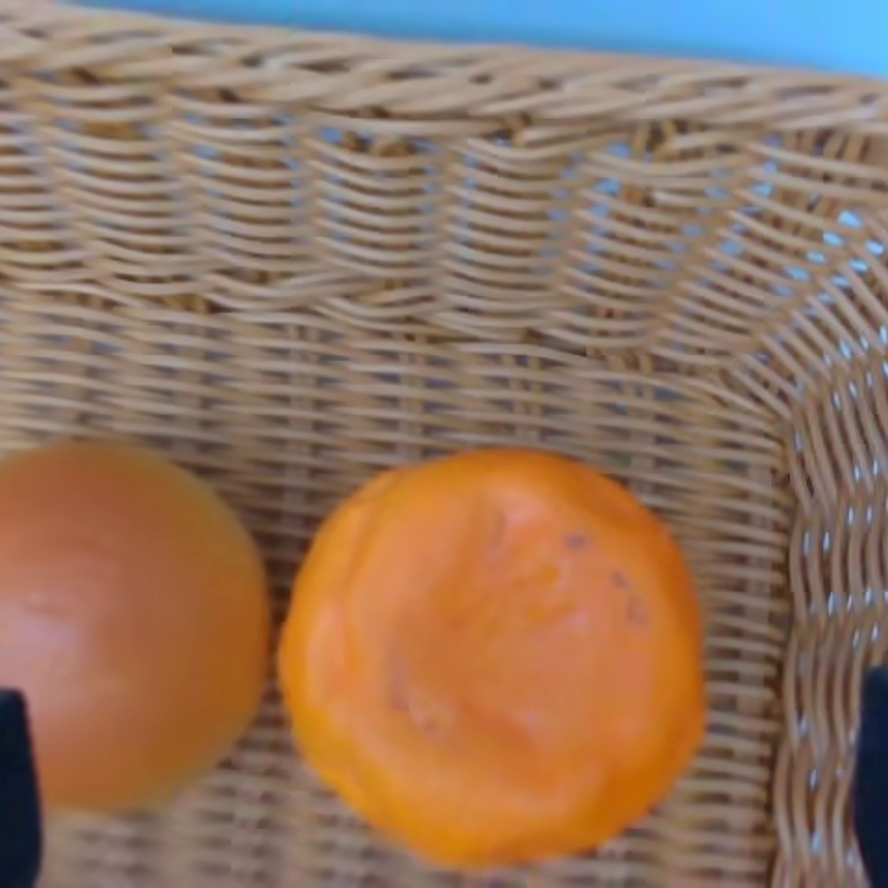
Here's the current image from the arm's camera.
the tan basket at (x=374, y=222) z-depth	0.23 m
the orange z-depth	0.19 m
the orange lateral position vs fingertips	right 0.01 m
EE vertical move in image to aim at the tan basket	up
